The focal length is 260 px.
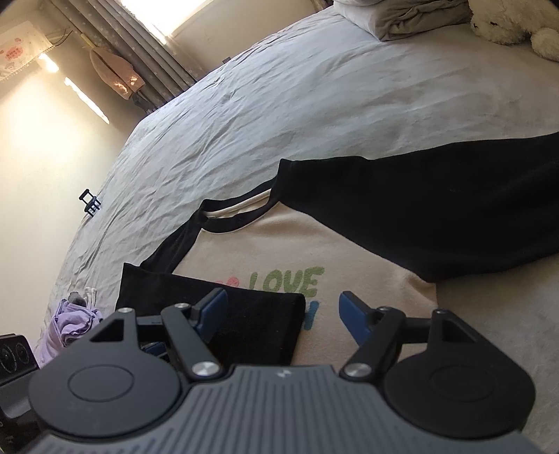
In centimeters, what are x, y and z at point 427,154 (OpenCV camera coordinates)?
(14.4, -7.7, 22.1)

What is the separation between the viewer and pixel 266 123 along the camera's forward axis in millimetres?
440

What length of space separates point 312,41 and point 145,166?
26.99 inches

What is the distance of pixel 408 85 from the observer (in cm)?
29.1

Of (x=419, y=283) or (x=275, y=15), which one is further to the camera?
(x=275, y=15)

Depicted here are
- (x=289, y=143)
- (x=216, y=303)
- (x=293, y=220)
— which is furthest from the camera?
(x=289, y=143)

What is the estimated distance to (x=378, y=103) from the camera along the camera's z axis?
1.003 feet

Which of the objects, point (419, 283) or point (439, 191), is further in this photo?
point (439, 191)

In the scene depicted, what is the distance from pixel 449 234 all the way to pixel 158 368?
0.198m

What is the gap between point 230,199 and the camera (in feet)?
1.190

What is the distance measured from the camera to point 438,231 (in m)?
0.176

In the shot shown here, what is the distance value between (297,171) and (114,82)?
8.269 ft

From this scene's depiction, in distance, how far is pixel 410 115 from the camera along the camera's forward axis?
0.862 ft

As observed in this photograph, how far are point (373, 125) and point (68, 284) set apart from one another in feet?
3.478

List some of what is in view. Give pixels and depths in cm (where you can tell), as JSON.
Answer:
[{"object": "beige shirt", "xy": [279, 244], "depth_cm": 26.2}, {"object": "purple garment", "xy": [73, 321], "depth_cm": 37.9}, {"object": "white plush toy", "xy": [507, 24]}]

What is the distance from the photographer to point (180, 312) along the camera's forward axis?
90 mm

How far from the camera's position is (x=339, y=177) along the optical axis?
0.871 ft

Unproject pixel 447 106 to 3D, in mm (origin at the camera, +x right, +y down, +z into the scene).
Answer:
(197, -149, 236)
